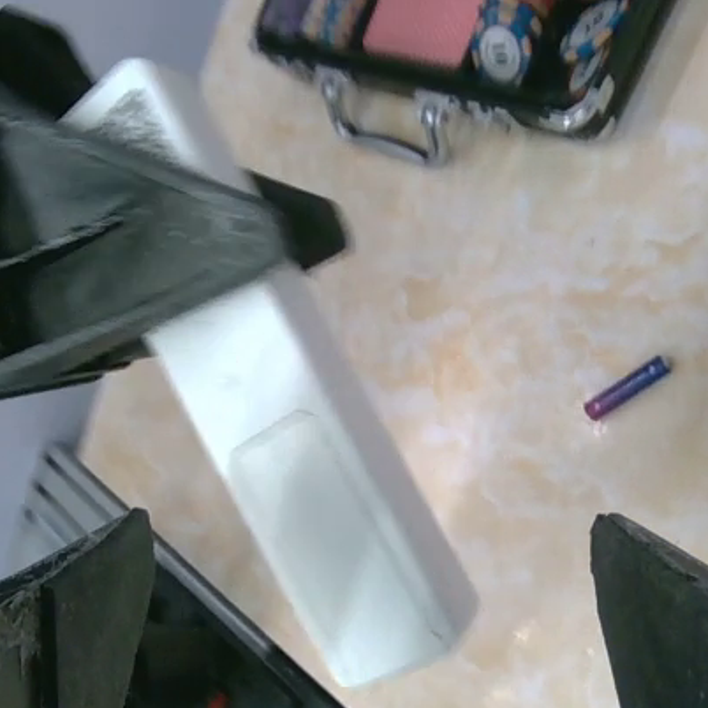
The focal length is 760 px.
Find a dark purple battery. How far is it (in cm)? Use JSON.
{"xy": [636, 383], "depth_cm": 35.7}
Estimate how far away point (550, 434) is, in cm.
39.1
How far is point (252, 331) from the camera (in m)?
0.166
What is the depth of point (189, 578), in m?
0.563
